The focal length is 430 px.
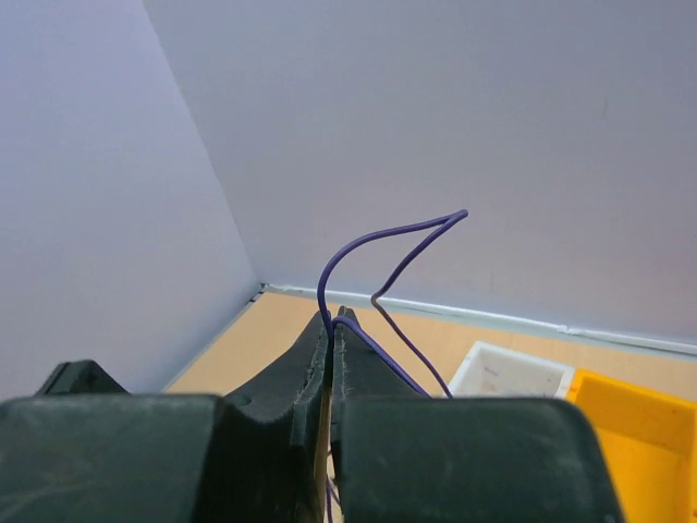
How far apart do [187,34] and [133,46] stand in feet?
0.283

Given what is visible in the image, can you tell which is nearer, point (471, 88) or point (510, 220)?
point (471, 88)

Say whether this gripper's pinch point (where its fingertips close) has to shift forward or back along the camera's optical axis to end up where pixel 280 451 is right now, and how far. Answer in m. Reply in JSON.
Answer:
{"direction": "back", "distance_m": 0.101}

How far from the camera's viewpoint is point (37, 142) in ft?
1.870

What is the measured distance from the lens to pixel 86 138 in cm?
62.1

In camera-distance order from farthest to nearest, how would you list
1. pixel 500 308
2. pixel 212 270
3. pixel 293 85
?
pixel 212 270
pixel 500 308
pixel 293 85

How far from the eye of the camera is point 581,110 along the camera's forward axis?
1.574 feet

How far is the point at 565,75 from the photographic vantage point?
1.534 feet

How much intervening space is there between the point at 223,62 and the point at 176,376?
1.722ft

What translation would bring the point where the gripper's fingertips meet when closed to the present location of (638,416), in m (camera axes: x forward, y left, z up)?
(0.310, -0.316, -0.145)

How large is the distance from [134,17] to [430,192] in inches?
20.94

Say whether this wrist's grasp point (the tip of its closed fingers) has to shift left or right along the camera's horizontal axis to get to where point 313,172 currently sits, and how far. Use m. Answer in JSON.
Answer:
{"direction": "left", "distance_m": 0.057}

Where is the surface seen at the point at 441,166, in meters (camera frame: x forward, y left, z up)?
(0.600, -0.127, 0.138)

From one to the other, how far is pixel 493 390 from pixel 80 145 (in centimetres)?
67.6

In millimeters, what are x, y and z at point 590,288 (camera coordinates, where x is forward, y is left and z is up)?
(602, -338, -33)

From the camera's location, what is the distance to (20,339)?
0.578 meters

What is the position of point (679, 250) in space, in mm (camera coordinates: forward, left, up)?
(517, -400, 18)

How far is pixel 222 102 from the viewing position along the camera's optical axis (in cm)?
72.0

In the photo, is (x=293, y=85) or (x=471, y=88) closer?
(x=471, y=88)

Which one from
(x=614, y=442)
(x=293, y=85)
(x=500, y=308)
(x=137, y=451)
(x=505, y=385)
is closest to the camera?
(x=137, y=451)

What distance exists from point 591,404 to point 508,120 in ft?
1.142

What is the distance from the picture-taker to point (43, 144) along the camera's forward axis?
1.887ft

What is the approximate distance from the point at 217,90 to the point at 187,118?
92 millimetres

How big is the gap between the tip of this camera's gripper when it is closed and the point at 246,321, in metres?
0.714

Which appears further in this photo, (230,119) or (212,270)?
(212,270)

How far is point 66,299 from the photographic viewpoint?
0.624 meters

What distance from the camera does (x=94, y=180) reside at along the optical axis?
0.638 m
